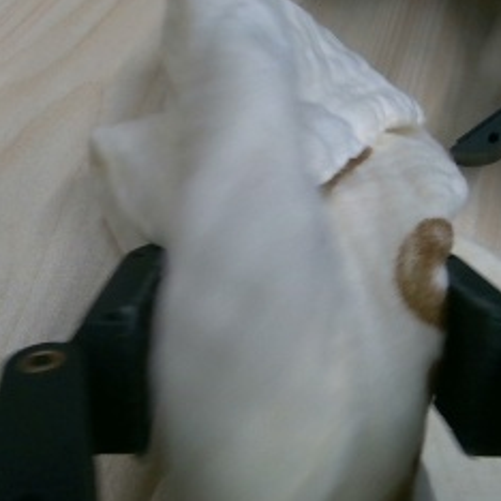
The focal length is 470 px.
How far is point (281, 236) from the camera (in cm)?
7.1
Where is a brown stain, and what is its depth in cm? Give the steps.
Pixel: (424, 251)
Opposite edges: (416, 313), (428, 219)
Apparent size = sqrt((428 - 416)^2 + (313 - 219)^2) = 95 px
Actual size: about 1.7 cm
Depth = focal length * actual size / apparent size = 470 * 1.7 / 95 = 8.4 cm
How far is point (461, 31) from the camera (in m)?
0.192
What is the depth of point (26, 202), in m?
0.130
